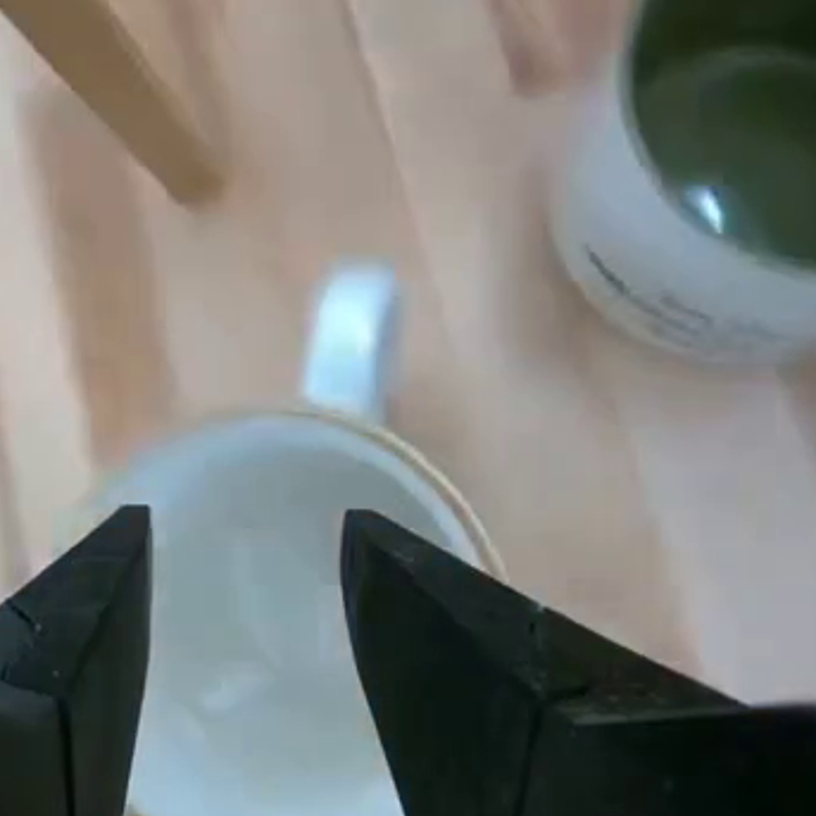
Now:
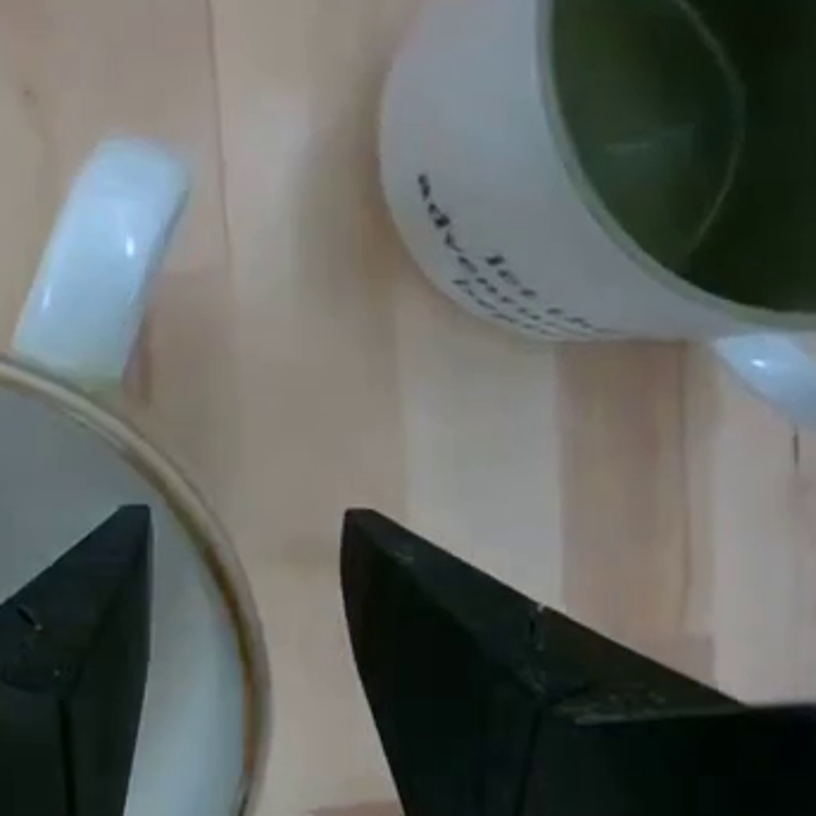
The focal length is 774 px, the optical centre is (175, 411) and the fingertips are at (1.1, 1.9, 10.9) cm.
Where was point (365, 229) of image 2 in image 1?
[556, 304]
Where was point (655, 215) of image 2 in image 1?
out of view
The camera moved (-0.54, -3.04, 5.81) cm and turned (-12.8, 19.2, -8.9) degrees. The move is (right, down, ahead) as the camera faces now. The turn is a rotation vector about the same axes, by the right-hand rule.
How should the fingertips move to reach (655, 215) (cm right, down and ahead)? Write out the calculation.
Same point in image 1: out of view, so can't triangulate
Depth: about 20.5 cm
Right of the camera: about 12.9 cm
Down from the camera: about -5.3 cm
Offset = (right, down, depth) - fingertips = (12.9, -5.3, 20.5) - (1.1, 1.9, 10.9) = (11.8, -7.2, 9.6) cm
Between the fingers? no
